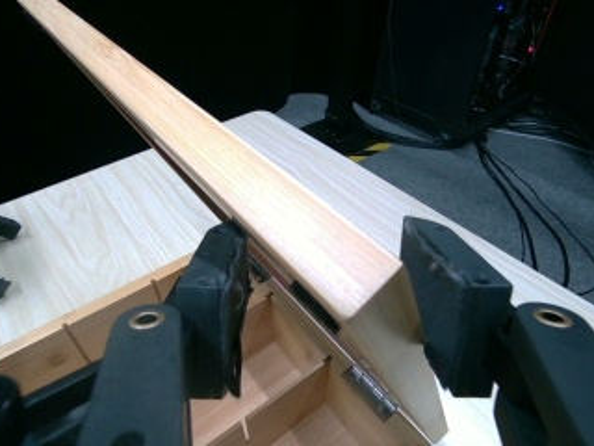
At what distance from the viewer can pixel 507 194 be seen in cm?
150.9

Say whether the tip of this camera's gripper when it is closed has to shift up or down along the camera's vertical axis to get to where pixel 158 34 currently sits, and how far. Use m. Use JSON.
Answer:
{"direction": "up", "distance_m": 0.582}

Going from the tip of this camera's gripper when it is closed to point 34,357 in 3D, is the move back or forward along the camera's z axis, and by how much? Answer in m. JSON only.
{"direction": "forward", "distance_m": 0.180}

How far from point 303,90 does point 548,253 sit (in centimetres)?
122.4

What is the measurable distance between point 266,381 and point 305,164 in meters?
0.332

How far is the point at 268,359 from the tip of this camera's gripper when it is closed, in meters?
0.260

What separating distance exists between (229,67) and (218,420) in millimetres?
1365

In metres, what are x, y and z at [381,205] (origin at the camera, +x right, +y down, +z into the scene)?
(0.107, -0.022, 0.513)

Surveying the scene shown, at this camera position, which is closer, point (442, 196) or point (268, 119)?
point (268, 119)

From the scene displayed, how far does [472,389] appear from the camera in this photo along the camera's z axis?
0.077 meters

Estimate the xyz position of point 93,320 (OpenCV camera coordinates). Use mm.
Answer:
(-156, 75, 306)

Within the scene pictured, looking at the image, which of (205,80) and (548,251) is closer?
(548,251)

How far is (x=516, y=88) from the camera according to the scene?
190.4 centimetres

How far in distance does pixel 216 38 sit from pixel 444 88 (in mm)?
916

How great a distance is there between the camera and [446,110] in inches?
66.32

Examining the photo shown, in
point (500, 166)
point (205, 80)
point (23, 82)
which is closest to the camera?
point (23, 82)

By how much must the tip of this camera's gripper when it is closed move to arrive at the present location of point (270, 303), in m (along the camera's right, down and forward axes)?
(-0.029, 0.058, 0.209)

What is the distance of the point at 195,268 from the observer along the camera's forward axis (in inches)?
3.00

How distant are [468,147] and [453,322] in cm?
185.4

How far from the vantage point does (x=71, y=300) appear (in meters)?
0.406

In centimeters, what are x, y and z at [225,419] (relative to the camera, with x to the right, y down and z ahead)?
(-5.6, 15.4, 31.5)

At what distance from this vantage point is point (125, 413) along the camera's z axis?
0.160 ft

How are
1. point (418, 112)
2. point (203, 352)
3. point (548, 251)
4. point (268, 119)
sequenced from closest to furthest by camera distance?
point (203, 352), point (268, 119), point (548, 251), point (418, 112)

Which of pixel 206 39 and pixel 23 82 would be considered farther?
pixel 206 39

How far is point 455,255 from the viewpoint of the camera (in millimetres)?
80

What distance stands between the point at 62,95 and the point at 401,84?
1.306 m

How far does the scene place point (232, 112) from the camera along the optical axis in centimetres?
157.9
